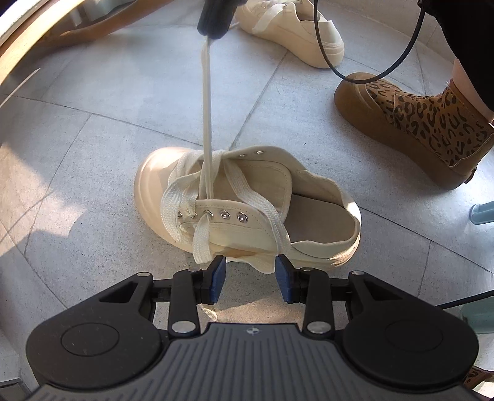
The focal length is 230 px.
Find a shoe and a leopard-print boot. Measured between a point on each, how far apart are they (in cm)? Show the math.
Shoe: at (268, 206), depth ≈ 17.9 cm
Leopard-print boot: at (440, 131), depth ≈ 21.0 cm
Difference in the image plane ≈ 24.8 cm
Depth difference = 21.0 − 17.9 = 3.1 cm
Straight-line distance = √(difference in the image plane² + depth difference²) = √(24.8² + 3.1²) = 25.0 cm
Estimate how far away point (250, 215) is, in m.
0.173
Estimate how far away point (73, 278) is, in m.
0.246
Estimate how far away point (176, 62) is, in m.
0.360
